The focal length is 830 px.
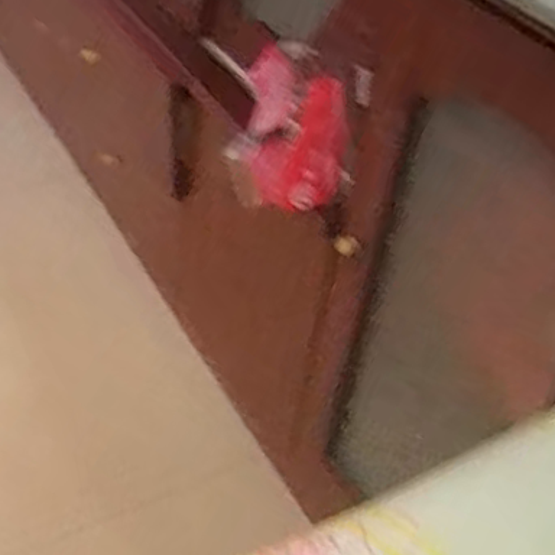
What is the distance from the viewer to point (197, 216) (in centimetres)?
126.9

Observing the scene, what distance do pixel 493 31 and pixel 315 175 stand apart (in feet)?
0.851

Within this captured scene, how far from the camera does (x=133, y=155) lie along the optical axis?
1300mm

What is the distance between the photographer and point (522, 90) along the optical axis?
637 millimetres

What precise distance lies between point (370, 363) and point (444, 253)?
171 millimetres

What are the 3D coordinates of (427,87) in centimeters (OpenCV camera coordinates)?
(12.9, -16.6, 75.0)

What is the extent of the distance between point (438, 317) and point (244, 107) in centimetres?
33.0

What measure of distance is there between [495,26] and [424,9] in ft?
0.272

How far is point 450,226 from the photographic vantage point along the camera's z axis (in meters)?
0.809

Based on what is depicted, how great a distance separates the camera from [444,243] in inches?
32.45

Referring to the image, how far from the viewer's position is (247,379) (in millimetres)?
1297

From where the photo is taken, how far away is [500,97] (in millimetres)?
666

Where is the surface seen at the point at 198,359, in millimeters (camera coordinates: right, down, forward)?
(-136, 139, 1389)

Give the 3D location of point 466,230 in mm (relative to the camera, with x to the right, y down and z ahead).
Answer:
(172, -42, 786)

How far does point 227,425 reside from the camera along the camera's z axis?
1.345 meters

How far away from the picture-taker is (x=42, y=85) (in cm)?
153.8
